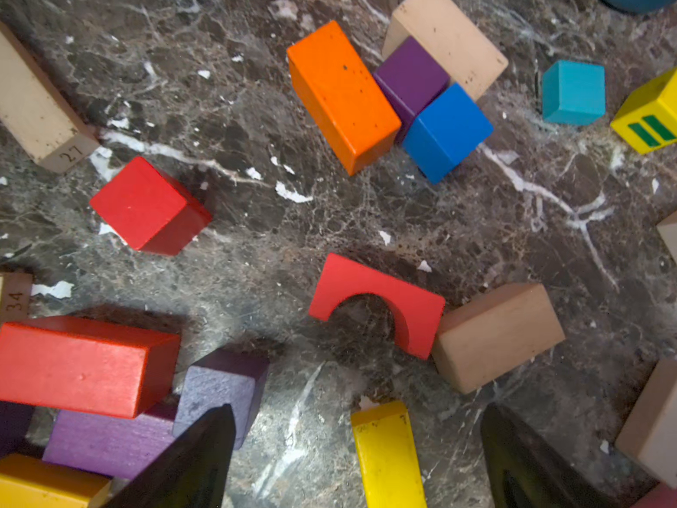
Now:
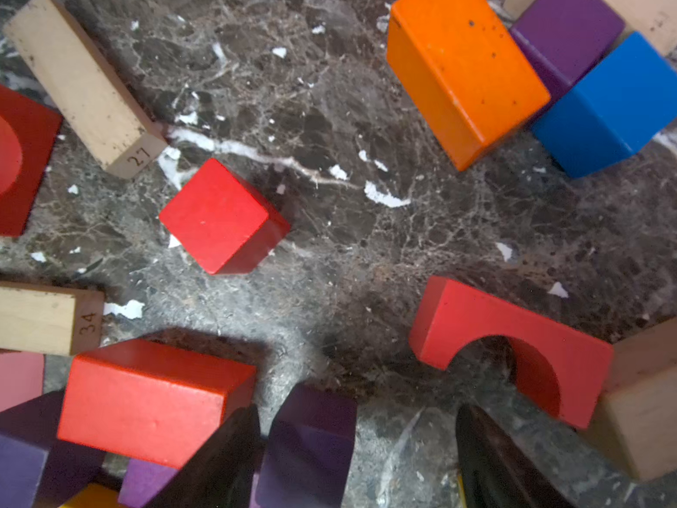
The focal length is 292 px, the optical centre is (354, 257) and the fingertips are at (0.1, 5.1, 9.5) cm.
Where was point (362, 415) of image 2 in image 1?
[273, 372]
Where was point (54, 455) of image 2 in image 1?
out of view
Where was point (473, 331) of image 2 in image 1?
[347, 290]
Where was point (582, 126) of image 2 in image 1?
[426, 145]
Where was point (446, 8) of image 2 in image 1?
[327, 55]
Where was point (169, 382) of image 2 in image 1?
[95, 341]
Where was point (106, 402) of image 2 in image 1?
[33, 362]
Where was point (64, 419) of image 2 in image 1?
out of view
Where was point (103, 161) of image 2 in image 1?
[35, 155]
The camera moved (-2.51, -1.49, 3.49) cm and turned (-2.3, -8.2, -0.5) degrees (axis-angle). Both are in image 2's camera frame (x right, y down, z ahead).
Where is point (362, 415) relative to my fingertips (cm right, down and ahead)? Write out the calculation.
In image 1: (273, 372)
Lens distortion: small
With the camera's turn undone = (273, 372) rotated by (2.3, 8.2, 0.5) degrees = (317, 355)
Parallax in y = 355 - 415 = -60 px
Pixels from centre = 355 - 257 = 98 px
Depth = (focal length · move down - pixels from centre · move ahead) / parallax = (292 · (-1.49) - 98 · 3.49) / (-60) = (-435.08 - 342.02) / (-60) = -777.1 / (-60) = 13.0 cm
Right of the camera ≈ 0.4 cm
Down from the camera ≈ 6.6 cm
Offset = (right, down, depth) - fingertips = (0.4, 6.6, 13.0) - (0.1, 5.1, 9.5) = (0.3, 1.5, 3.5) cm
Would closing now pinch that exact spot? no
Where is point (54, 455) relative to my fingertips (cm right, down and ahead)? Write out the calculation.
In image 1: out of view, so can't triangulate
Depth by eye ≈ 10.9 cm
Right of the camera ≈ -11.3 cm
Down from the camera ≈ 6.9 cm
Offset = (right, down, depth) - fingertips = (-11.3, 6.9, 10.9) - (0.1, 5.1, 9.5) = (-11.4, 1.8, 1.4) cm
Would closing now pinch that exact spot? no
